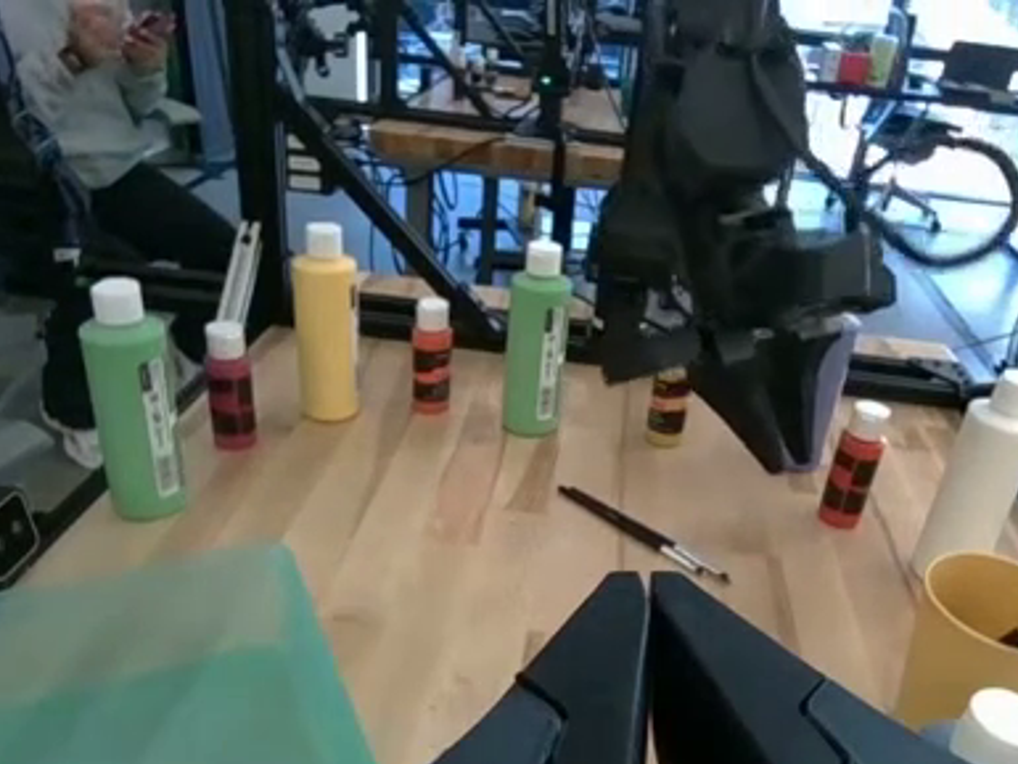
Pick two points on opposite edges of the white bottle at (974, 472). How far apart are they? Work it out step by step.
Real size ≈ 4.7 cm
Opposite edges: (949, 462), (1017, 490)
Size in the image = √((1017 - 949)² + (490 - 462)²) = 74 px
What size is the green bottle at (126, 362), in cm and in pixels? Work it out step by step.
Real size ≈ 16.4 cm
Opposite edges: (115, 277), (147, 518)
Size in the image = √((147 - 115)² + (518 - 277)²) = 243 px
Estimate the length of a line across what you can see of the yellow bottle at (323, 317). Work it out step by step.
Real size ≈ 16.2 cm
Opposite edges: (322, 223), (326, 421)
Size in the image = √((326 - 322)² + (421 - 223)²) = 198 px
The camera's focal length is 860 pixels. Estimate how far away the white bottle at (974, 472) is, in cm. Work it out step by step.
Distance = focal length × real size / size in the image = 860 × 4.7 / 74 = 54.6 cm
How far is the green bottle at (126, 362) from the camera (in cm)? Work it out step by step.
Distance = focal length × real size / size in the image = 860 × 16.4 / 243 = 58.0 cm
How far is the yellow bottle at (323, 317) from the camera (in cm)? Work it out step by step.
Distance = focal length × real size / size in the image = 860 × 16.2 / 198 = 70.4 cm
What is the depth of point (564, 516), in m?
0.651
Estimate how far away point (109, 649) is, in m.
0.468
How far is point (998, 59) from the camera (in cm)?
347.4
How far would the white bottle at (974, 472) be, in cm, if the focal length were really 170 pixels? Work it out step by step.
Distance = focal length × real size / size in the image = 170 × 4.7 / 74 = 10.8 cm
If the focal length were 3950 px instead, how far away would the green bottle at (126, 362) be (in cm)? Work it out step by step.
Distance = focal length × real size / size in the image = 3950 × 16.4 / 243 = 266.6 cm
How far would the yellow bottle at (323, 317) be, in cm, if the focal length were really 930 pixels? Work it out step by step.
Distance = focal length × real size / size in the image = 930 × 16.2 / 198 = 76.1 cm
